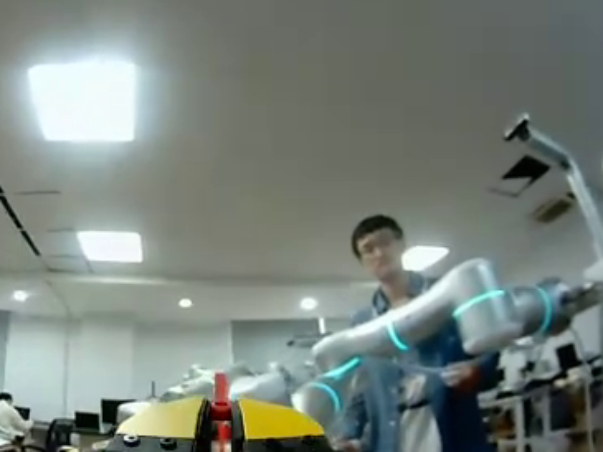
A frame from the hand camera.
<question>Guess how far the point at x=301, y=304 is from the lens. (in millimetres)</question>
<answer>5024 millimetres.</answer>
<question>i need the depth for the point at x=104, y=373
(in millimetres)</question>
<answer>4057 millimetres.</answer>
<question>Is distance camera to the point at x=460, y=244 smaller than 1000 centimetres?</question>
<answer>Yes.</answer>
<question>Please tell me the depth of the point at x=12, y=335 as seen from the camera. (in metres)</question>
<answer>3.894 metres.</answer>
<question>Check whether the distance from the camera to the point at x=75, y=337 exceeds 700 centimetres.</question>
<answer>No.</answer>
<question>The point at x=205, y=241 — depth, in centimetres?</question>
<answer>326.5 centimetres.</answer>
